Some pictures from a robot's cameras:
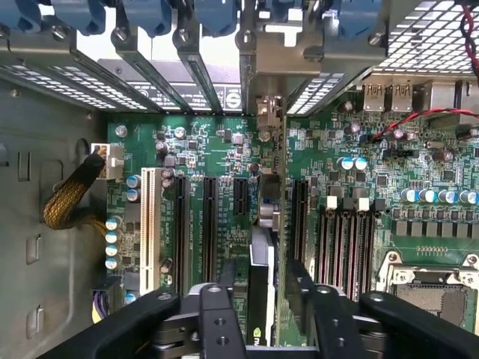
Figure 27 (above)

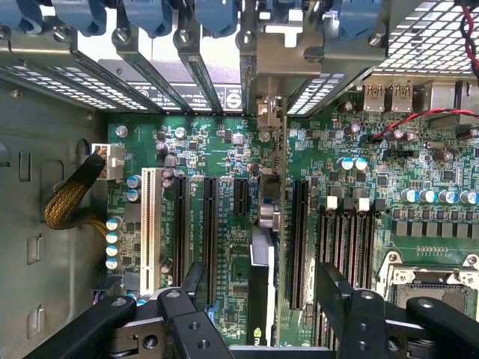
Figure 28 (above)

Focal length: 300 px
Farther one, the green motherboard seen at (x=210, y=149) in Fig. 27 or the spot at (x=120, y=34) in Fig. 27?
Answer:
green motherboard seen at (x=210, y=149) in Fig. 27
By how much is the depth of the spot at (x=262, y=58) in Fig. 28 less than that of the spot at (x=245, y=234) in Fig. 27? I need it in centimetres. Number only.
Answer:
11.1
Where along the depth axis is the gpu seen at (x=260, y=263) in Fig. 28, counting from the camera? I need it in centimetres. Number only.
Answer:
13.4
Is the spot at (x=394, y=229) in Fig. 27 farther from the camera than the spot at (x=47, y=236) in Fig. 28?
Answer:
yes
